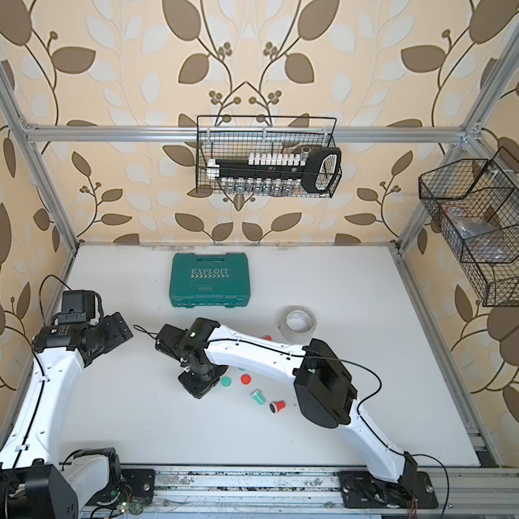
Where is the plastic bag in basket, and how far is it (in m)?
(484, 242), 0.715 m
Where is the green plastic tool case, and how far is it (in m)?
(224, 280), 1.074 m
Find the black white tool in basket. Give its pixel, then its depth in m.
(316, 169), 0.853 m
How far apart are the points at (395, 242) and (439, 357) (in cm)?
45.7
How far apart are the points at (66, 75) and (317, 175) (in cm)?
65.9
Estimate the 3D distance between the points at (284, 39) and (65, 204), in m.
0.797
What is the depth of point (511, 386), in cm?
81.4
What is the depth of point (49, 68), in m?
0.834
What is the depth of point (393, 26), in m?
0.758
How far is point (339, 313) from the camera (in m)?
1.021
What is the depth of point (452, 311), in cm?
101.3
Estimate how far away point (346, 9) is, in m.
0.733
